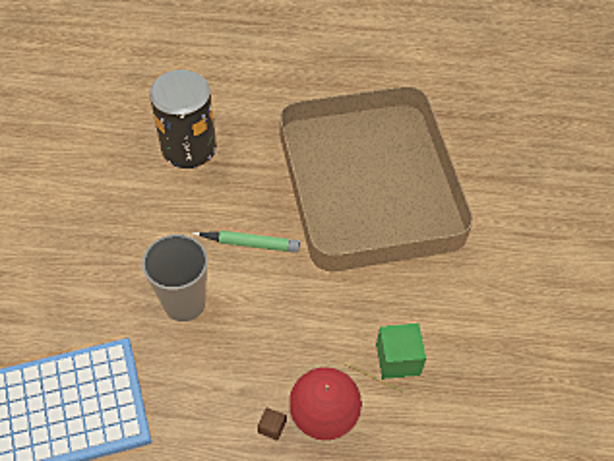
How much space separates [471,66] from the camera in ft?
3.883

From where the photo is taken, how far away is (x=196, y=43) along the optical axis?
3.936 feet

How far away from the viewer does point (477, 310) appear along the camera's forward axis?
37.35 inches

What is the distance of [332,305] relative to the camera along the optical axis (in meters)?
0.949

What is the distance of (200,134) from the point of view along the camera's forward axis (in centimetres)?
101.7

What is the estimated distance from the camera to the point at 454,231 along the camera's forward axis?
1011 millimetres

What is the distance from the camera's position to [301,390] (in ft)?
2.676

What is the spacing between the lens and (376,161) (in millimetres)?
1074

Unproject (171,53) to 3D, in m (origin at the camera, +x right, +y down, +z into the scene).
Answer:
(-0.197, -0.255, 1.187)

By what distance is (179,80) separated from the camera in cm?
100.3
